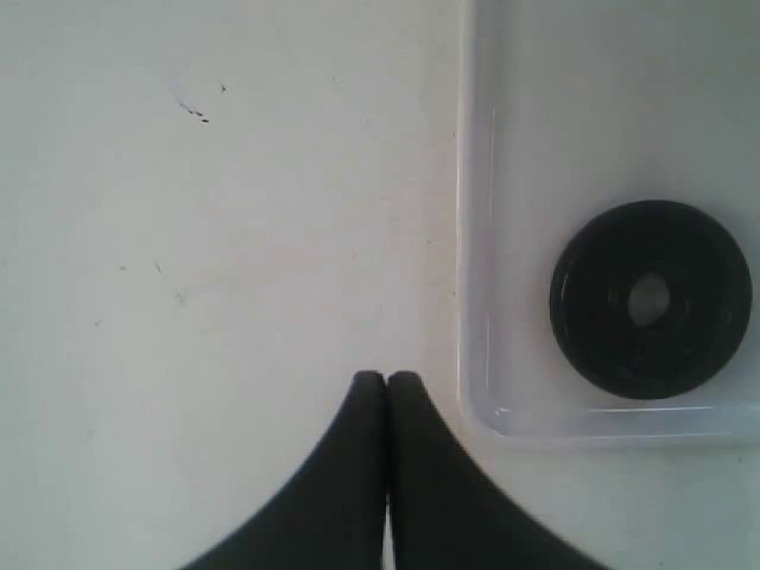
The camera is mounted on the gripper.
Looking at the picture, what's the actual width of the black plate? Close to 3.5 in.
